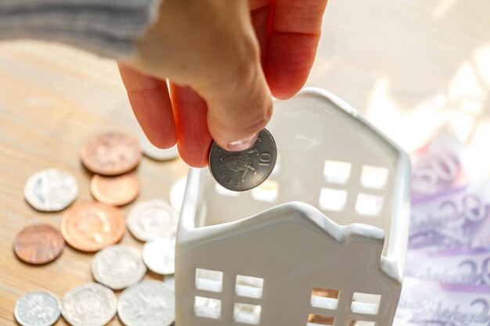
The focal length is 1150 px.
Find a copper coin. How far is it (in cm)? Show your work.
Pixel: (92, 226)
Edge pixels: (61, 227), (124, 224)
Size in pixels = √((124 − 61)² + (227 − 224)²) = 63 px
True size ≈ 2.6 cm
Distance from the camera = focal length × true size / size in pixels = 1150 × 2.6 / 63 = 47.5 cm
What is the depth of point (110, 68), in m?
0.546
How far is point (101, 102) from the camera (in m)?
0.524
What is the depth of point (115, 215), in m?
0.473
